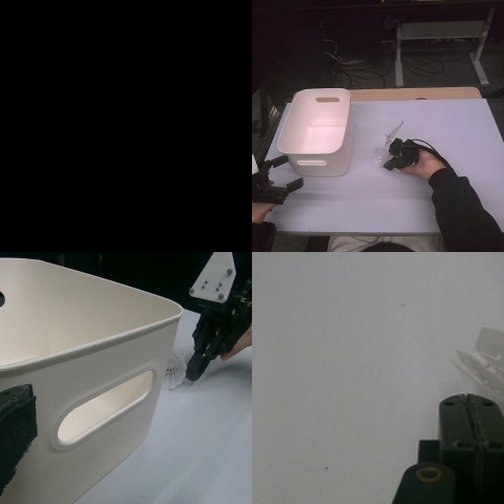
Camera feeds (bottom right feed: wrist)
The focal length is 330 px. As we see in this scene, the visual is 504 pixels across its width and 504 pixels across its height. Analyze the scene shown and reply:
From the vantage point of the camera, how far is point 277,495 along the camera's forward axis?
127 millimetres

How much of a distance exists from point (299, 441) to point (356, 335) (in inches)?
1.91

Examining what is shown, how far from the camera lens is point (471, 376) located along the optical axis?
106mm

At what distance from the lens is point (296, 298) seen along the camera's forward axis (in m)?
0.16

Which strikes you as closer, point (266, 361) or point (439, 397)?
point (439, 397)

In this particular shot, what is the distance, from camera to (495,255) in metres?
0.14

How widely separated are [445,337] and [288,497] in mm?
86

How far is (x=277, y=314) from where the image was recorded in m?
0.15

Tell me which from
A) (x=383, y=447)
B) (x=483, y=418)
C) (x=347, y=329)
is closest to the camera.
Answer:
(x=483, y=418)

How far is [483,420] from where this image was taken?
0.08 m

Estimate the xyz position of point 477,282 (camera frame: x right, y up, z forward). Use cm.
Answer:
(4.3, 4.1, 13.8)

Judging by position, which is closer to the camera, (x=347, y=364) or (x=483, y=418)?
(x=483, y=418)

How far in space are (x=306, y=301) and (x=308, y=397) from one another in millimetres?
45

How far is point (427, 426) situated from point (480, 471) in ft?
0.17

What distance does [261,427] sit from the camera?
13.8 cm

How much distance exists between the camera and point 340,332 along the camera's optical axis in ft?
0.47

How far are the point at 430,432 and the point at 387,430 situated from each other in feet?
0.06

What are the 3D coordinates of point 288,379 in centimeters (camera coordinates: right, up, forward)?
(-3.6, -0.1, 14.3)

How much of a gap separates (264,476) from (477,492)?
0.291 ft

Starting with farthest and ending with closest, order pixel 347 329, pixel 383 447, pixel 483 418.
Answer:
pixel 347 329
pixel 383 447
pixel 483 418

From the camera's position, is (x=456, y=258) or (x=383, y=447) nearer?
(x=383, y=447)

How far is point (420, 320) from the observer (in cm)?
13.8

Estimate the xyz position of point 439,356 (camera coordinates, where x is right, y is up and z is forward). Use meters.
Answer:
(0.025, 0.008, 0.130)
